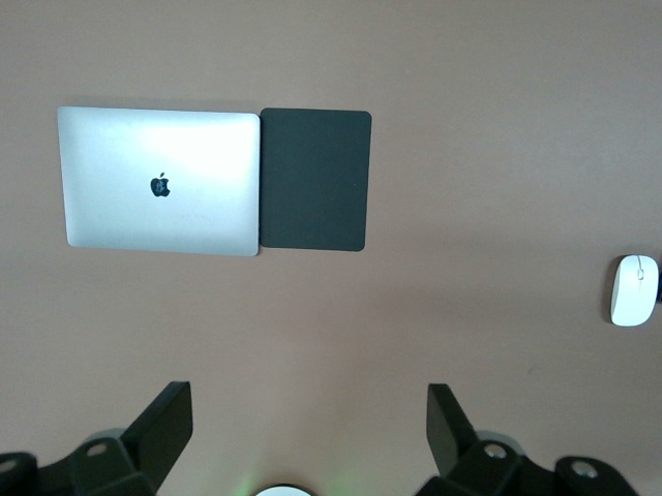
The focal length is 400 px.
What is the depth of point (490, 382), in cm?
65.4
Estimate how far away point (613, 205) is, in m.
0.599
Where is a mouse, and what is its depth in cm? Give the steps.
Location: (632, 290)
Edge pixels: (630, 325), (641, 256)
Size in the image = √((641 − 630)² + (325 − 256)²) = 70 px
Real size ≈ 11.0 cm
Distance = focal length × real size / size in the image = 400 × 11.0 / 70 = 62.9 cm
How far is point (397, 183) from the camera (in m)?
0.599
